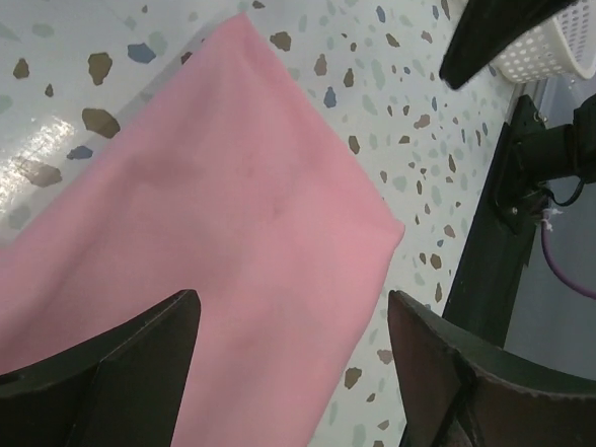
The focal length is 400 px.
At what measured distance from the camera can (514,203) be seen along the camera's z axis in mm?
468

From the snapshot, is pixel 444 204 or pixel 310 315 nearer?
pixel 310 315

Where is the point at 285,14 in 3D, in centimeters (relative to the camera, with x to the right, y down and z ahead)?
(-0.9, -15.8, 30.0)

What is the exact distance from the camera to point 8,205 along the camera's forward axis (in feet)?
0.61

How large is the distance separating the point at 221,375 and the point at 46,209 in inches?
4.82

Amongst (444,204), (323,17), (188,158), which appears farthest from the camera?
(444,204)

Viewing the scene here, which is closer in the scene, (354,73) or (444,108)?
(354,73)

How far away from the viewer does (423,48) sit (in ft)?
1.34

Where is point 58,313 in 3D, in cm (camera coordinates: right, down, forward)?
(-10.6, 4.0, 17.7)

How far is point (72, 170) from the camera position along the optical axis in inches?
8.03

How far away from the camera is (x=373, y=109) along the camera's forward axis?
0.35 meters

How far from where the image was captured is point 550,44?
0.43 meters

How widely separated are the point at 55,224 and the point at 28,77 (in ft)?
0.26

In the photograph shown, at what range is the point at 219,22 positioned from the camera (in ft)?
0.87

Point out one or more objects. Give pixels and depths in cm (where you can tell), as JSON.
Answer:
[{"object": "basket", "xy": [566, 36]}, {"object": "pink t-shirt", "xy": [216, 229], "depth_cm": 23.0}]

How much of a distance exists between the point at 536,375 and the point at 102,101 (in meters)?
0.23

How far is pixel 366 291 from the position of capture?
0.917 ft

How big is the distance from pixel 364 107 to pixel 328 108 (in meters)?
0.04
